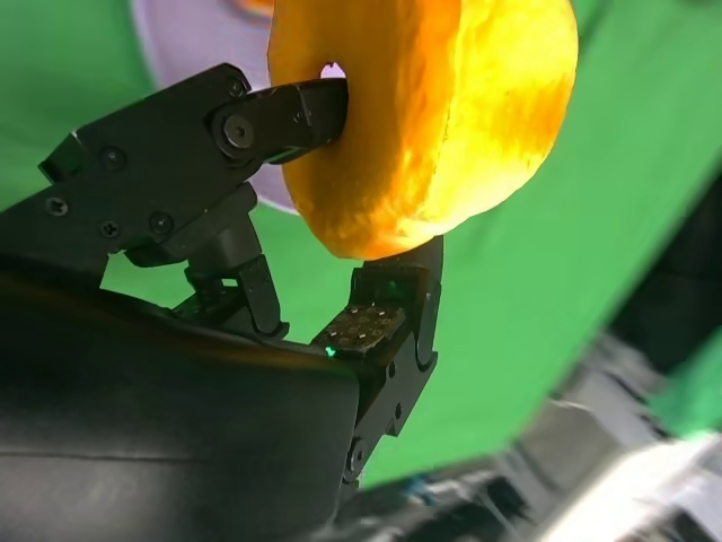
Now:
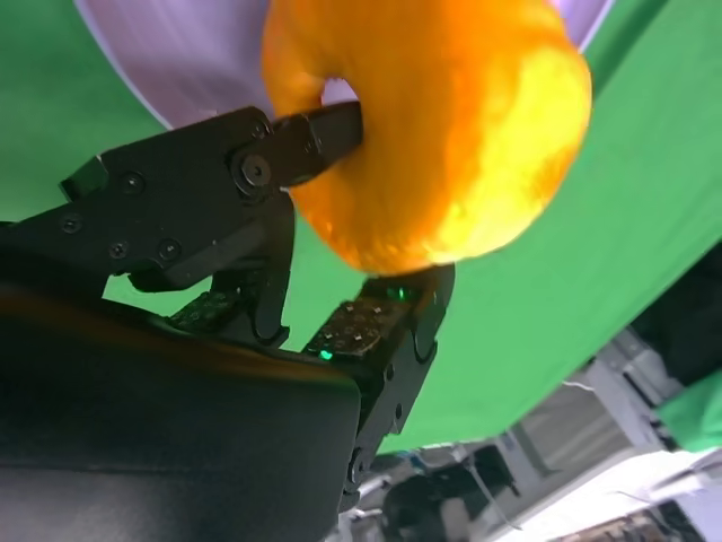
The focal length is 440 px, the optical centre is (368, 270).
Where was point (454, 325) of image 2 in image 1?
[449, 332]
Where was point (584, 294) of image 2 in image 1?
[561, 292]
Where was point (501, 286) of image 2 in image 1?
[487, 290]
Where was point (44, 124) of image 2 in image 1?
hidden
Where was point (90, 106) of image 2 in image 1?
hidden
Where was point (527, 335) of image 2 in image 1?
[516, 337]
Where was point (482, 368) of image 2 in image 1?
[479, 374]
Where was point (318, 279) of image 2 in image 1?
[327, 294]
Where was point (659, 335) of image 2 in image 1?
[637, 334]
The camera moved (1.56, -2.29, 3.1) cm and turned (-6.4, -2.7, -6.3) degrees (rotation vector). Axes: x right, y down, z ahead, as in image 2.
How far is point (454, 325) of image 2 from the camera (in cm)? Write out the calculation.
In image 1: (449, 332)
Lens distortion: small
Without the rotation = (449, 332) rotated by (6.4, 2.7, 6.3) degrees = (465, 293)
Disparity in y = 293 − 325 = -32 px
Pixels from centre = 293 − 270 = 23 px
Depth = (focal length × move down − pixels from centre × move ahead) ÷ disparity = (440 × (-2.29) − 23 × 3.1) ÷ (-32) = (-1007.6 − 71.3) ÷ (-32) = -1078.9 ÷ (-32) = 33.7 cm
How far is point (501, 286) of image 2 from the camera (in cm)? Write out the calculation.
In image 1: (487, 290)
Lens distortion: small
Without the rotation = (487, 290) rotated by (6.4, 2.7, 6.3) degrees = (509, 255)
Disparity in y = 255 − 286 = -31 px
Pixels from centre = 255 − 270 = -15 px
Depth = (focal length × move down − pixels from centre × move ahead) ÷ disparity = (440 × (-2.29) − (-15) × 3.1) ÷ (-31) = (-1007.6 − (-46.5)) ÷ (-31) = -961.1 ÷ (-31) = 31.0 cm
